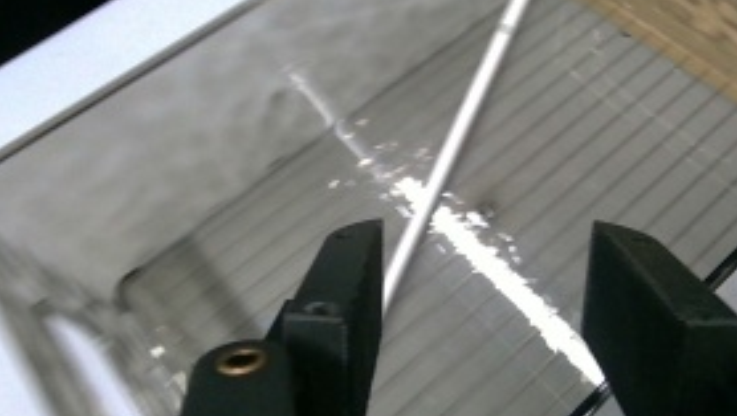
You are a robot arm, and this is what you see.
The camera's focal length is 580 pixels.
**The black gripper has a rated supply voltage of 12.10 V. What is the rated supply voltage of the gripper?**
12.10 V

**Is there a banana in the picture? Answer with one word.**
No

**Is distance camera to the point at (x=452, y=149) smaller than 410 mm? Write 1 for yes and 0 for no.**
1

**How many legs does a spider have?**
Eight legs

**From this vantage point, how far off is the spot at (x=499, y=284)? Answer in a sentence.**
In this image, the depth of the spot at (x=499, y=284) is roughly 203 mm.

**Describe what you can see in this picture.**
Two black gripper fingers reach in from the bottom of the view over a grey, ridged surface. A thin, pale rod lies across the surface, and a streak of bright glare runs diagonally beneath it. A bit of brown, wood-like surface shows in the top right corner.

**Which of the two, the spot at (x=14, y=133) or the spot at (x=218, y=197), is further from the camera? Answer in a sentence.**
Of the spot at (x=14, y=133) and the spot at (x=218, y=197), the one sitting further away is the spot at (x=14, y=133).

**The spot at (x=269, y=306) closer than the spot at (x=298, y=340)? Write 1 for yes and 0 for no.**
0

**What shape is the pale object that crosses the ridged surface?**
It is a long, thin, straight rod.

